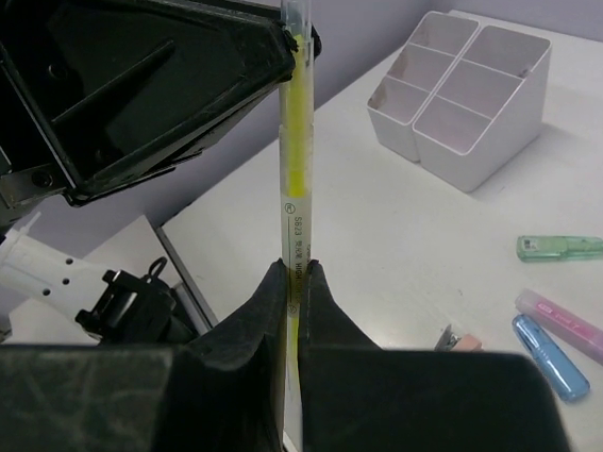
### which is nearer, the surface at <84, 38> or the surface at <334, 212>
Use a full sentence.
Depth-wise, of the surface at <84, 38> and the surface at <334, 212>, the nearer is the surface at <84, 38>.

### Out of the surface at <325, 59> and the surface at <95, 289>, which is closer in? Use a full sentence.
Looking at the surface at <325, 59> and the surface at <95, 289>, what sits nearer the lens is the surface at <95, 289>.

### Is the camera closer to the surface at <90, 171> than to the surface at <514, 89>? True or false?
True.

